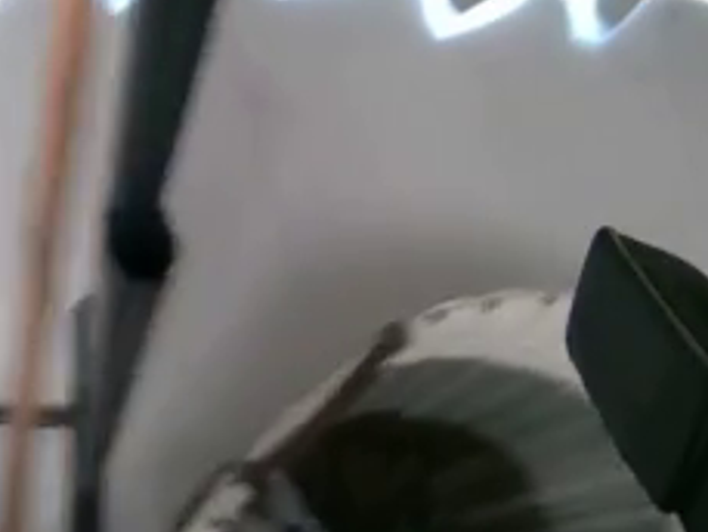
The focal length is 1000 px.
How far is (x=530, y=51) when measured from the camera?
51.65 inches

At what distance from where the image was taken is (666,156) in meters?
1.323

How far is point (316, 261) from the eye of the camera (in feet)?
3.774

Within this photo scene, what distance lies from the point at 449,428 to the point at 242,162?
0.396 metres

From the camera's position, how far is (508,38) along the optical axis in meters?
1.309

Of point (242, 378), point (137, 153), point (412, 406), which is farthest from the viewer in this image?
point (242, 378)

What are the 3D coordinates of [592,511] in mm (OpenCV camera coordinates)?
(199, 213, 921)

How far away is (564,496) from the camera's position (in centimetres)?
95.1

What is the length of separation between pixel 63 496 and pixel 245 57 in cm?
55.5

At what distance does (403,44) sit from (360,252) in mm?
275

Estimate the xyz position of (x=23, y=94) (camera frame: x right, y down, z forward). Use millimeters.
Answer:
(-377, -199, 1106)

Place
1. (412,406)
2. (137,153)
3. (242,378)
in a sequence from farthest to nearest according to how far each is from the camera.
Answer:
(242,378) > (412,406) > (137,153)

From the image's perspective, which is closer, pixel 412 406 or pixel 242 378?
pixel 412 406

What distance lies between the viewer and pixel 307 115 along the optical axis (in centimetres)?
120.1

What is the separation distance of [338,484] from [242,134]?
1.362 ft

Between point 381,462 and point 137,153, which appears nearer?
point 137,153

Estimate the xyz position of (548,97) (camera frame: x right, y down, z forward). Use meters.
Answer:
(0.228, -0.204, 1.300)

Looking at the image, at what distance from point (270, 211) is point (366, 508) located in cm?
34.6

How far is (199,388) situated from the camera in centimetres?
106.8

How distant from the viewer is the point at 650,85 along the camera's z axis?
1.348m

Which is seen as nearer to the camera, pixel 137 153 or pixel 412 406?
pixel 137 153

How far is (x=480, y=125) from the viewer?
1.262 meters

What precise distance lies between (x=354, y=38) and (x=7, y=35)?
1.364 ft
